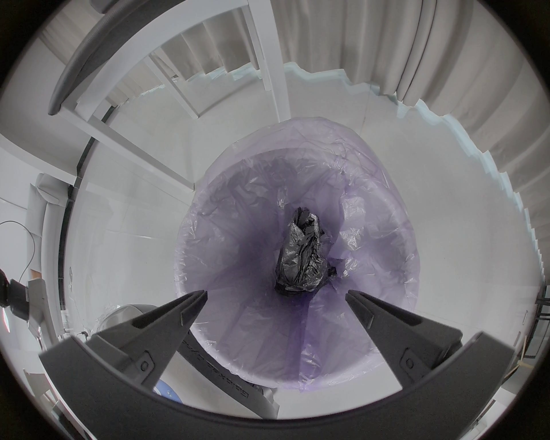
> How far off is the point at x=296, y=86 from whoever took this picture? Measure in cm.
46.3 cm
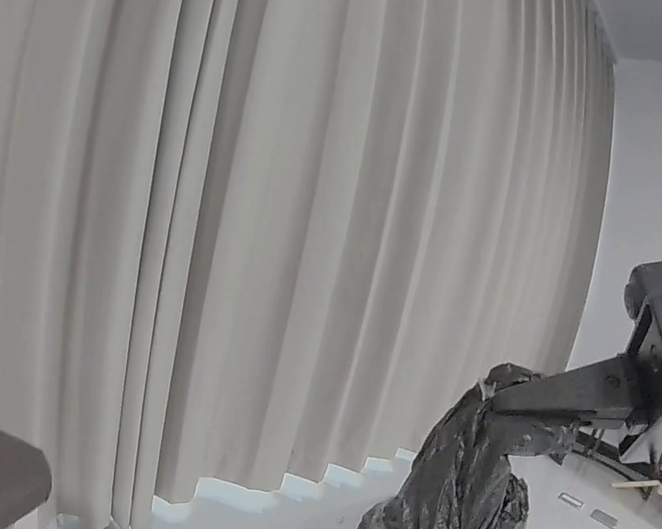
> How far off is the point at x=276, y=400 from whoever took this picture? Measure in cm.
95.5 cm
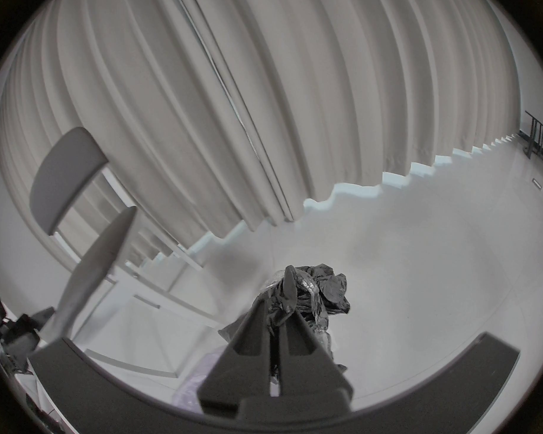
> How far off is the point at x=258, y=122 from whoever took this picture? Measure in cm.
42.2 cm
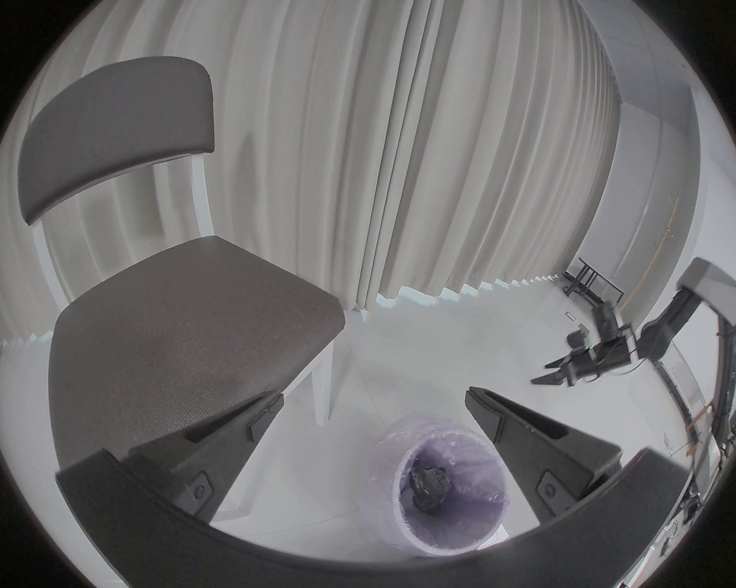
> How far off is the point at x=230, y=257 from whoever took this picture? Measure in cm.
27.0 cm
